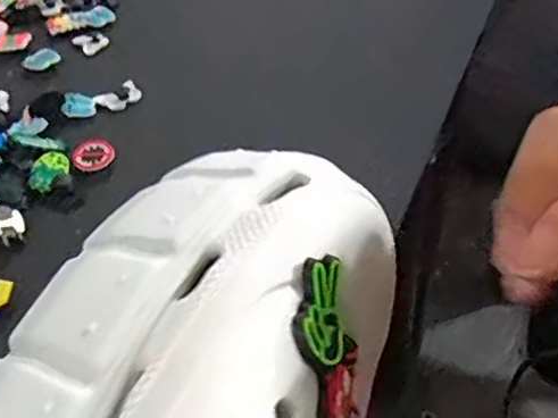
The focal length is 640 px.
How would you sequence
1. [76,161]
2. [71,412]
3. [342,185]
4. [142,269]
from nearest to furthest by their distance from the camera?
[71,412]
[142,269]
[342,185]
[76,161]

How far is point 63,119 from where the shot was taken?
425mm

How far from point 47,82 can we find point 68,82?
0.01m

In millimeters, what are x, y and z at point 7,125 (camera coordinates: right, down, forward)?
(-178, -55, 416)

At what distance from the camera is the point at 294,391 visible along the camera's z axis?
5.77 inches

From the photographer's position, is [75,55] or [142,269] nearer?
[142,269]

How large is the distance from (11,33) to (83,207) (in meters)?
0.23

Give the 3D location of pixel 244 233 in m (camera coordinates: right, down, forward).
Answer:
(-0.009, 0.006, 0.167)

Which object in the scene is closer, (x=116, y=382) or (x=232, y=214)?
(x=116, y=382)

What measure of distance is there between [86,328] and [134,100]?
1.001ft

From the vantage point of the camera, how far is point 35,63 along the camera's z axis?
0.48 metres

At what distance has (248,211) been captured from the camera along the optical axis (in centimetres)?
17.5

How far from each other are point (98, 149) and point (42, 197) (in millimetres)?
47

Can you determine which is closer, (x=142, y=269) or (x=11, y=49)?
(x=142, y=269)

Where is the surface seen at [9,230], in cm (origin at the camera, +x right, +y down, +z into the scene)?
(-14.7, 1.1, 34.7)

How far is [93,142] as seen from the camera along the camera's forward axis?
1.303 ft

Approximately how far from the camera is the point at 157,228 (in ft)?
0.59

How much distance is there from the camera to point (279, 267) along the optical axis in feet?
0.52

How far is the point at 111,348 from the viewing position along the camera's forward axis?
15.7 cm

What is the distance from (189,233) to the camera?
0.577ft

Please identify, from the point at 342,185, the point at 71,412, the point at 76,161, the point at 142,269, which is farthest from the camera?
the point at 76,161

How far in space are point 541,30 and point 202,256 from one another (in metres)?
0.94
